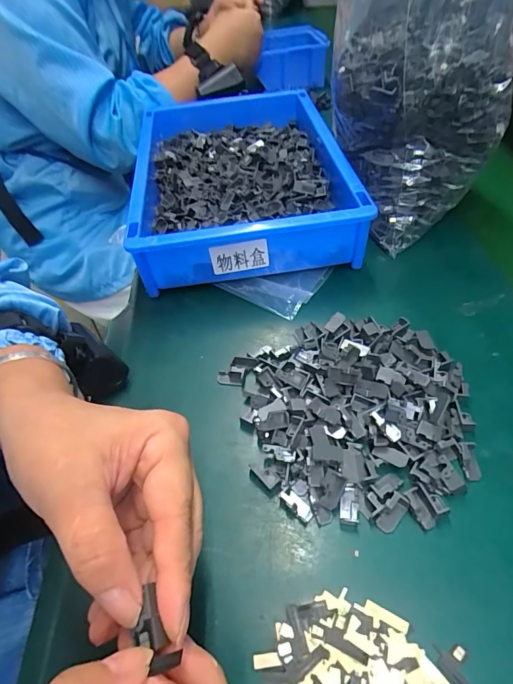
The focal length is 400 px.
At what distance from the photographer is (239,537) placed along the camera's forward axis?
0.237 meters

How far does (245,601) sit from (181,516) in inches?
3.64

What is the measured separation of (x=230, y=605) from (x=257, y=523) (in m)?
0.044

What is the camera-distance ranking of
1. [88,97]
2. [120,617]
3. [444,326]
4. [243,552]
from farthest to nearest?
[88,97]
[444,326]
[243,552]
[120,617]

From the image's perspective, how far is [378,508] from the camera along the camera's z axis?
23.6 cm

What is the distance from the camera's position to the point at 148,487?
0.164 metres

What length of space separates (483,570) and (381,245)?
0.939ft

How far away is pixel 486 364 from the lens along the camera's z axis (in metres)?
0.303

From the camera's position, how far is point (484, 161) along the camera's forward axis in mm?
387

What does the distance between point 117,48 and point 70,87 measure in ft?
0.616

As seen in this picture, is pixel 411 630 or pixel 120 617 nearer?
pixel 120 617

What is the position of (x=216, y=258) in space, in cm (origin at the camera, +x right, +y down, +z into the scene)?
(-3.5, -7.3, 35.6)

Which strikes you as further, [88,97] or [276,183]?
[88,97]

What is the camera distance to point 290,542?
234 mm

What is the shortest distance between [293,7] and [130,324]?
1.338m

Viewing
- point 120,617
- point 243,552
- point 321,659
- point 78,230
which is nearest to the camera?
point 120,617

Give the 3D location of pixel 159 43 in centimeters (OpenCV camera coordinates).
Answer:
(-19.9, -61.4, 83.1)

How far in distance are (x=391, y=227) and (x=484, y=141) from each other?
0.349 ft

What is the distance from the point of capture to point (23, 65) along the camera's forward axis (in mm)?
534

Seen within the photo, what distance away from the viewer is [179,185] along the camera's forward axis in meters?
0.443

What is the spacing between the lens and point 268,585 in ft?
0.721

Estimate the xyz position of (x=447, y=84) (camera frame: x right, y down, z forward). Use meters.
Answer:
(0.154, -0.207, 0.326)
